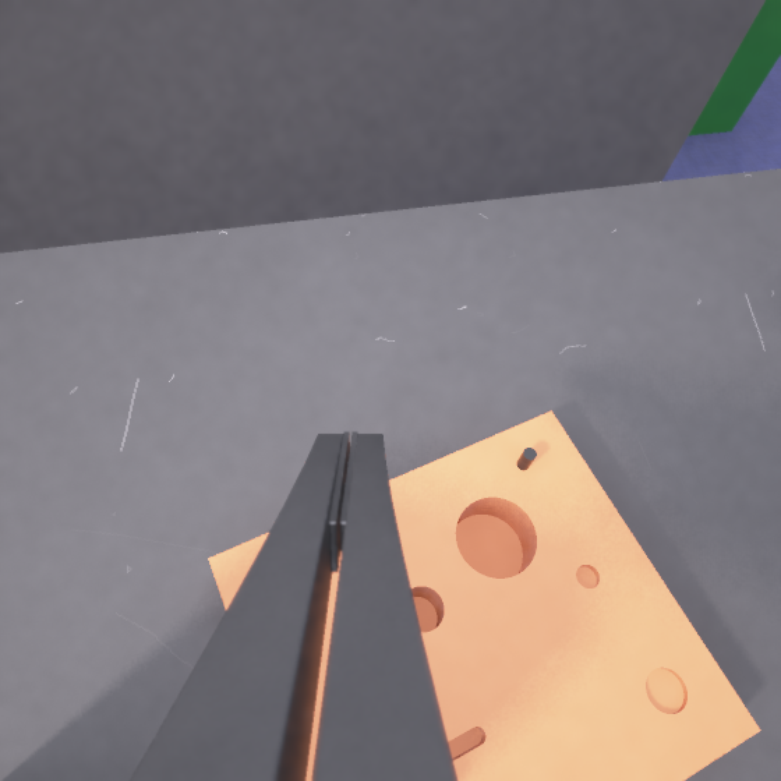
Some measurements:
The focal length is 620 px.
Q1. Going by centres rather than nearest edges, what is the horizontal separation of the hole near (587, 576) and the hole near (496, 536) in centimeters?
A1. 4.2

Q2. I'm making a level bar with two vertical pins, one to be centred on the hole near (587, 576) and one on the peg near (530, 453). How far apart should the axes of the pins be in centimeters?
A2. 5.6

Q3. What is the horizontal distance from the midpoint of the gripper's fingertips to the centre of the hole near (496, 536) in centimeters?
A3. 6.4

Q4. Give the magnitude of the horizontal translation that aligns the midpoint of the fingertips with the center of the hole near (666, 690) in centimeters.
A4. 13.5

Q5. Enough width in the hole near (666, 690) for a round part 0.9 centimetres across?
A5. Yes

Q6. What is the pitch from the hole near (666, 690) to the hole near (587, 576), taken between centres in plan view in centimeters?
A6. 5.0

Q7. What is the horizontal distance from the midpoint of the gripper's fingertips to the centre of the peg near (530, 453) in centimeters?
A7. 9.1

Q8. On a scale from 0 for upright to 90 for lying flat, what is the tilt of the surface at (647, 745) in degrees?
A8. 90

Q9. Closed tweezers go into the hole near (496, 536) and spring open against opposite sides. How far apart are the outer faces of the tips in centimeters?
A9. 3.6

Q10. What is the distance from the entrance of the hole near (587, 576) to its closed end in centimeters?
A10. 0.4

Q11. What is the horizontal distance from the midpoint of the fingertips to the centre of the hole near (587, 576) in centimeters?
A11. 10.1

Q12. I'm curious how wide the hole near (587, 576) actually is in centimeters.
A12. 1.0

